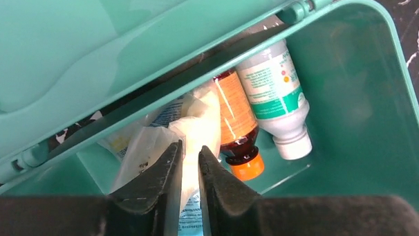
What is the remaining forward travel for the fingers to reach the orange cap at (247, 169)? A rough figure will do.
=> About 3 cm.
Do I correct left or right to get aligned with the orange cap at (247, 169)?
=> Right!
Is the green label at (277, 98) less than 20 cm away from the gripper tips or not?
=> Yes
